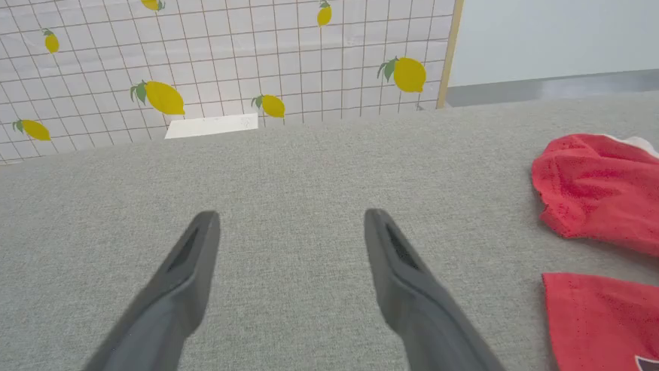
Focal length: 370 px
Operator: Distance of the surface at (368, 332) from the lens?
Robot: Looks like 20.0 cm.
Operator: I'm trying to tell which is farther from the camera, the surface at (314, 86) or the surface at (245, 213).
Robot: Probably the surface at (314, 86).
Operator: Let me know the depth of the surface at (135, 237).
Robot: Roughly 25.4 cm from the viewpoint.
